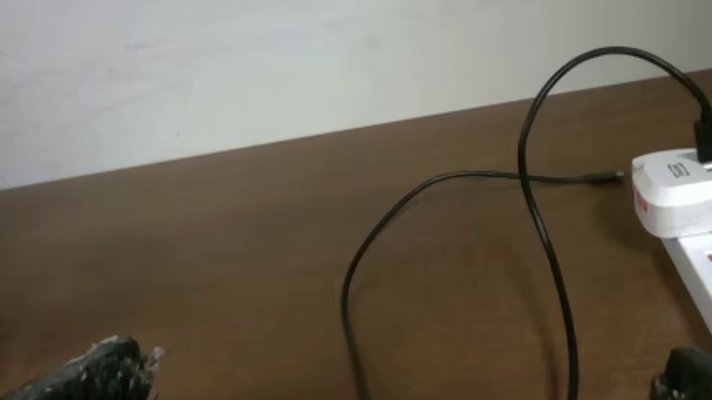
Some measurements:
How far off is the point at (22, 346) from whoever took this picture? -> About 44.6 centimeters from the camera.
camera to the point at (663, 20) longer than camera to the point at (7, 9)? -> no
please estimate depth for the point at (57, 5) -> It's roughly 61.6 centimeters from the lens.
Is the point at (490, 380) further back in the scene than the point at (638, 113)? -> no
